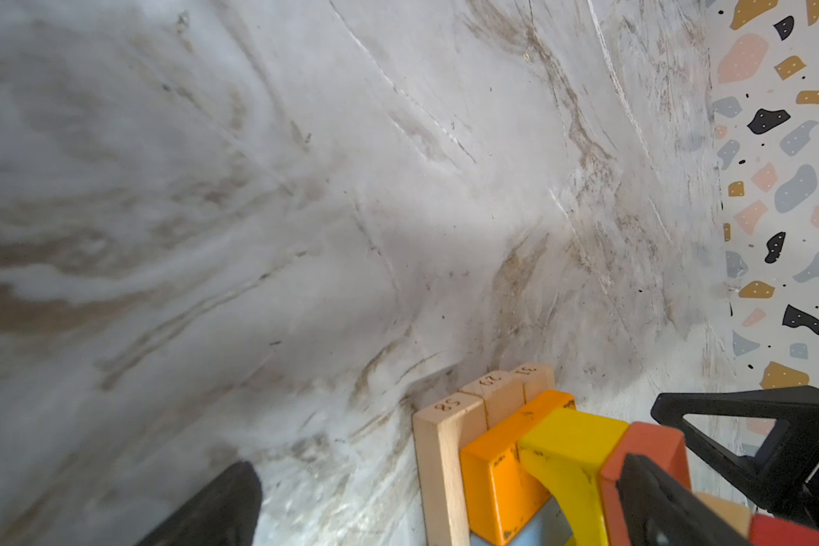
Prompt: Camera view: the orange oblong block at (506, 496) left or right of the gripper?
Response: Right

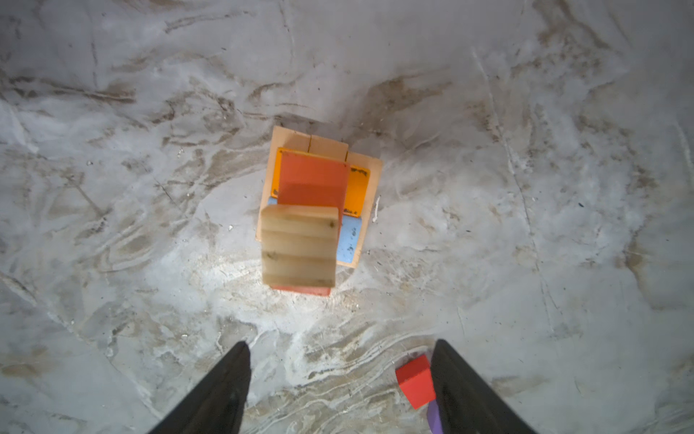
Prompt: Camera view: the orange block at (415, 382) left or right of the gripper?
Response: Right

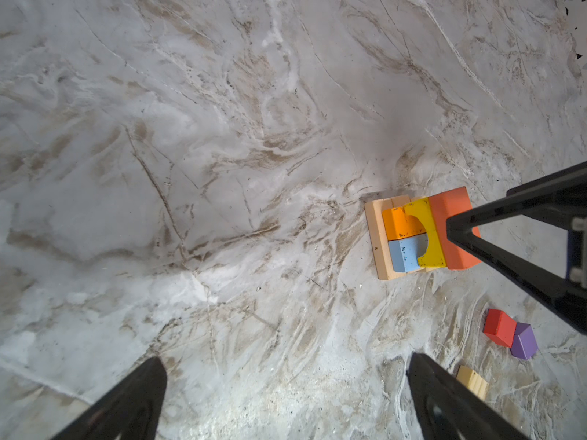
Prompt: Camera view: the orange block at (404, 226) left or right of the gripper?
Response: Right

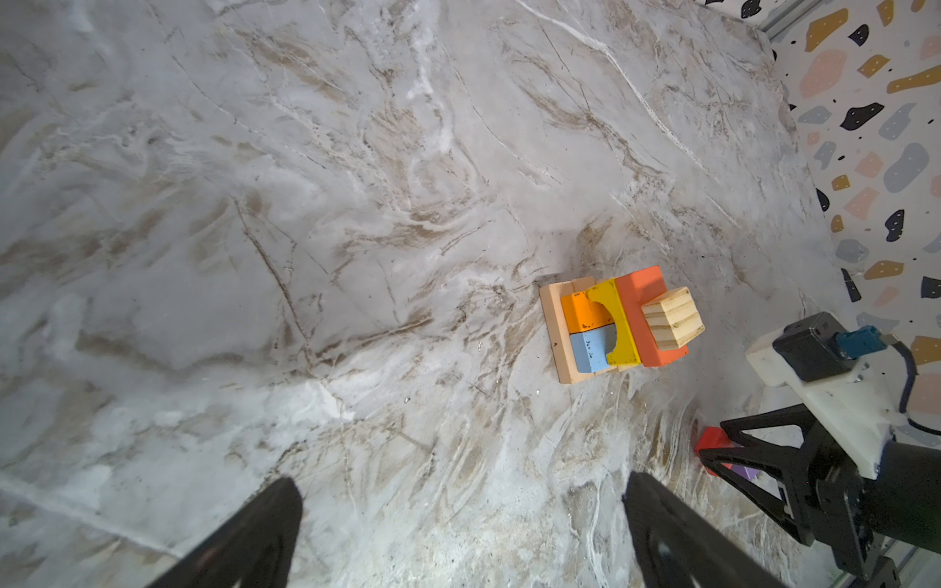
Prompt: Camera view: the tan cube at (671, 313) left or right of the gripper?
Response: Right

